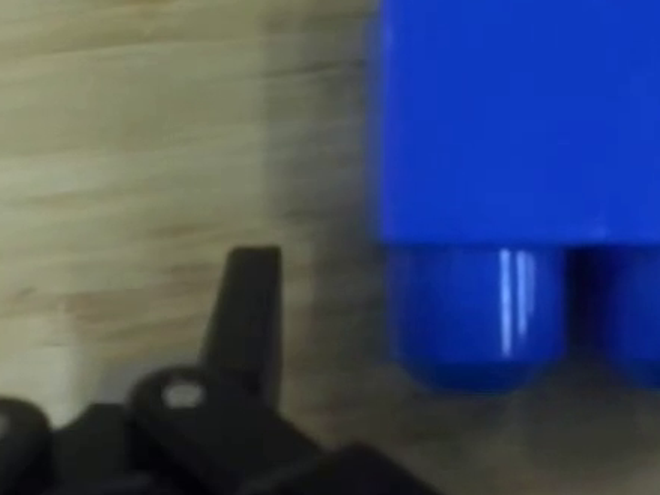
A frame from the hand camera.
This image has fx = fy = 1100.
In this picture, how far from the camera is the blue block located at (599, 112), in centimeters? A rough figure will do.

around 15 cm

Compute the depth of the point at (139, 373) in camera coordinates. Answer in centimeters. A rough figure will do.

around 18 cm

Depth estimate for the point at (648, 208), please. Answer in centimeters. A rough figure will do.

around 15 cm

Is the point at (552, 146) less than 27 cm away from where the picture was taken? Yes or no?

yes

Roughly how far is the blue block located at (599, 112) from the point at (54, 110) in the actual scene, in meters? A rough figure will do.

around 0.08 m

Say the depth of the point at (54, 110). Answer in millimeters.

around 176 mm

